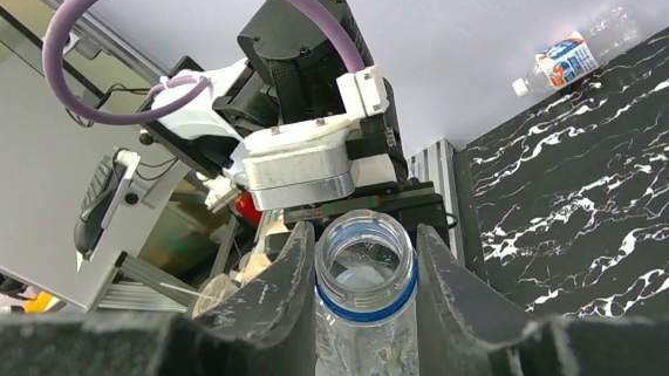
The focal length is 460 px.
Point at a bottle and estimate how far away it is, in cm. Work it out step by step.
Pixel: (581, 53)
Edges: (565, 38), (586, 74)
Size in the image = √((586 − 565)² + (74 − 38)²) = 42 px
Actual size ≈ 6.3 cm
Depth = focal length × actual size ÷ size in the image = 460 × 6.3 ÷ 42 = 69.0 cm
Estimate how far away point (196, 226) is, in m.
3.10
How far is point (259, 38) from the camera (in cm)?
24.9
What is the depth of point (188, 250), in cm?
305.7
